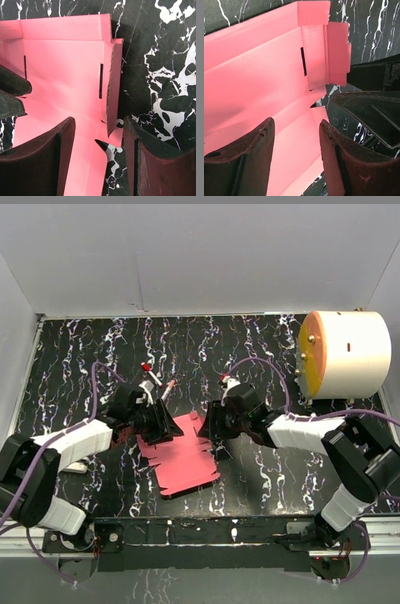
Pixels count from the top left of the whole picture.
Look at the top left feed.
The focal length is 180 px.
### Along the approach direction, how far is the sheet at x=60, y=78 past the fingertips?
I'd say 0.066 m.

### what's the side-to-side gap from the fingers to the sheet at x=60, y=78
Approximately 0.044 m to the left.

